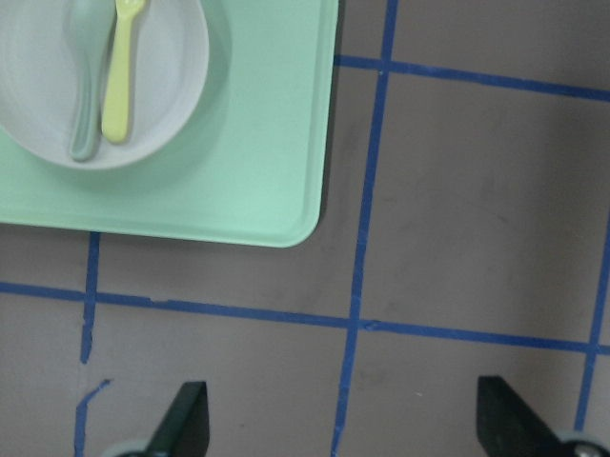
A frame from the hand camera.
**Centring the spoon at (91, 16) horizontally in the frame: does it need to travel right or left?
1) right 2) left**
1)

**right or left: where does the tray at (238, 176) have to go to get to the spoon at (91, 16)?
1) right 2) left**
2)

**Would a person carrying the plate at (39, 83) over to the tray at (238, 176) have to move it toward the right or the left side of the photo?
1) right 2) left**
1)

